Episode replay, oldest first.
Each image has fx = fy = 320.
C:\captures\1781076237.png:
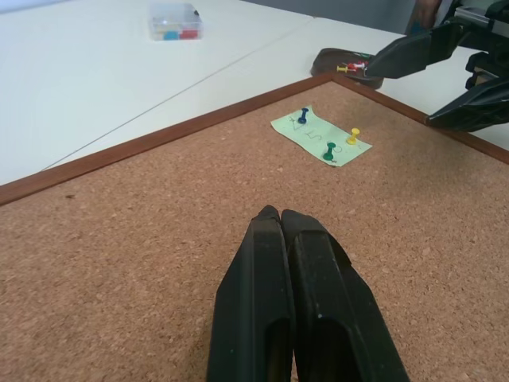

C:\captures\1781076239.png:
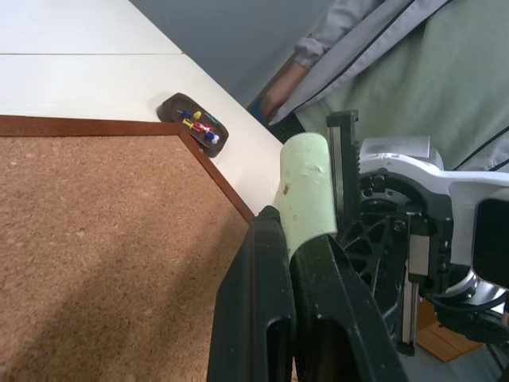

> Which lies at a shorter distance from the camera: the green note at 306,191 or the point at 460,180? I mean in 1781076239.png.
The green note at 306,191
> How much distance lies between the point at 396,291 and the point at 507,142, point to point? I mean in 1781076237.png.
Approximately 241 mm
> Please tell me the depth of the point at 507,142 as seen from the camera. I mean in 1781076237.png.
Approximately 303 mm
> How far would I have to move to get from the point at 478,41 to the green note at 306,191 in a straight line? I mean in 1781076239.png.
Approximately 652 mm
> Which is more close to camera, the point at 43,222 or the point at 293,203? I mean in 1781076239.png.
The point at 293,203
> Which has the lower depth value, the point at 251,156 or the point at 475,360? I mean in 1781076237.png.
The point at 475,360
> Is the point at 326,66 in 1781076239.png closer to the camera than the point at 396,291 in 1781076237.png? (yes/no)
No
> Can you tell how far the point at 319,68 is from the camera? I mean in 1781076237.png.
Approximately 385 mm
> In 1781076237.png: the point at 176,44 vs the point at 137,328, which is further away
The point at 176,44
